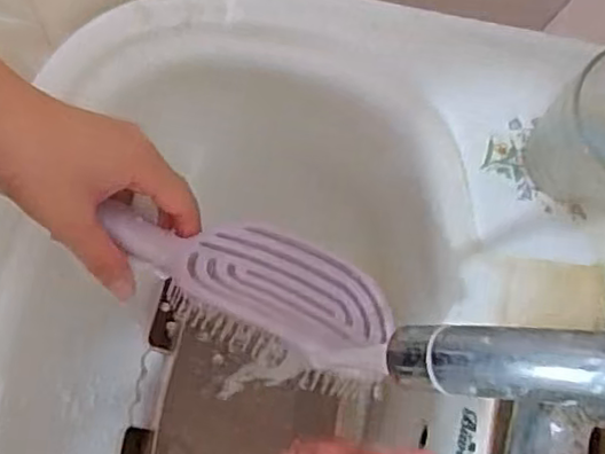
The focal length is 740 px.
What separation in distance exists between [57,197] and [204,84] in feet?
0.738

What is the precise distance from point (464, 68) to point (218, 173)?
7.43 inches

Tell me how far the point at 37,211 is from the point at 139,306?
0.227m

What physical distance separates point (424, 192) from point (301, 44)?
0.449ft

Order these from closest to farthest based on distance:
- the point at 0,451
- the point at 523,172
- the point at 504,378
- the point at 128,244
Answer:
the point at 504,378, the point at 128,244, the point at 0,451, the point at 523,172

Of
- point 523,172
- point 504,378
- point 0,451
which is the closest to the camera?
point 504,378

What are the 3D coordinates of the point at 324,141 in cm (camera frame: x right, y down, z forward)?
(1.6, -6.2, 54.5)

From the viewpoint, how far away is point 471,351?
0.242 metres

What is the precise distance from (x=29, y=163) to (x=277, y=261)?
137 mm

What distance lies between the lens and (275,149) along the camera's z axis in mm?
547

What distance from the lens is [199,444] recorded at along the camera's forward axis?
1.640 ft

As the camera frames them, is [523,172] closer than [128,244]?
No

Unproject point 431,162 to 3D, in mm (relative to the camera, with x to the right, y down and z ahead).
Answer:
(89, -46, 537)

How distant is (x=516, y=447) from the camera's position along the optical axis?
1.560ft

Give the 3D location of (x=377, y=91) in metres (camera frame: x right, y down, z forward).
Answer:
(0.052, -0.096, 0.533)

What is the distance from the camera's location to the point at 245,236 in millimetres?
395

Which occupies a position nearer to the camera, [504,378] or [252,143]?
[504,378]

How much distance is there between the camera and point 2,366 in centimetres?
48.4

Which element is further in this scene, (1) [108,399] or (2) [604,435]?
(1) [108,399]

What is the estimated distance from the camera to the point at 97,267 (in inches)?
14.25

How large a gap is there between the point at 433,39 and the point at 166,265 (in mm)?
270

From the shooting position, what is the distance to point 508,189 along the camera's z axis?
1.734 ft

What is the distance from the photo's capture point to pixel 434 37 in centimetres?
53.6
